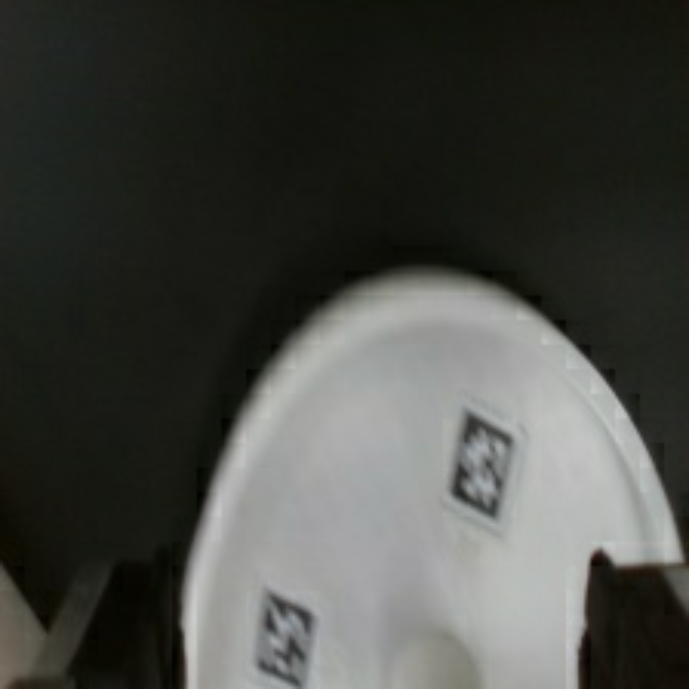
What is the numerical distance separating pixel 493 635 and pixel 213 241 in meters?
0.142

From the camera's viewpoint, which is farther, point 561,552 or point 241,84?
point 561,552

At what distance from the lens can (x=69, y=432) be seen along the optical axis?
0.187 metres

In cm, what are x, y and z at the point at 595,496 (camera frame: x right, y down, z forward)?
(9.6, 3.5, 19.0)

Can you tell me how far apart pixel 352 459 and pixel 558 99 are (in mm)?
105

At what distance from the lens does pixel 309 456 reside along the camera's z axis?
18.7 cm

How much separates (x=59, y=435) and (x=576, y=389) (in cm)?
19.3

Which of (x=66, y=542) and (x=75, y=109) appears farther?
(x=66, y=542)

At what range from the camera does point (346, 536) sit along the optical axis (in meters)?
0.192

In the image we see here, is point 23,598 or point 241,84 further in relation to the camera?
point 23,598

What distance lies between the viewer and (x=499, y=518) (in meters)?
0.192

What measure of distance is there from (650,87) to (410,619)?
0.143 m

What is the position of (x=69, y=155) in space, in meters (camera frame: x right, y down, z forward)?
(-0.099, -0.036, 0.172)

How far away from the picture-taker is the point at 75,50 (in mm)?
167

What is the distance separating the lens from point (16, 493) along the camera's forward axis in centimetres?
19.0

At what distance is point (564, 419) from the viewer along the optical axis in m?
0.186

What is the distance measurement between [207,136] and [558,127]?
0.125m

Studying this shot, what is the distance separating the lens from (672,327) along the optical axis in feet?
0.608

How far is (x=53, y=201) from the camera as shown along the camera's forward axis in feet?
0.572

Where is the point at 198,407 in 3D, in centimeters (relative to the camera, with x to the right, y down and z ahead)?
(-5.8, 1.5, 18.6)

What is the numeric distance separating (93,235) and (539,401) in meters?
0.168
